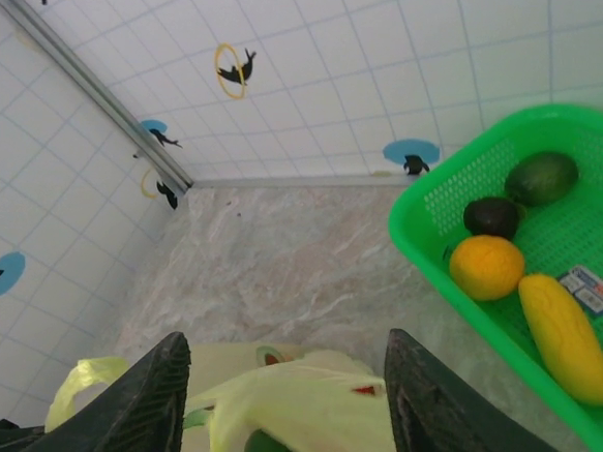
- tool tip to the orange fruit along axis: 287 mm.
- the orange fruit lateral offset from jaws: Right: 215 mm.
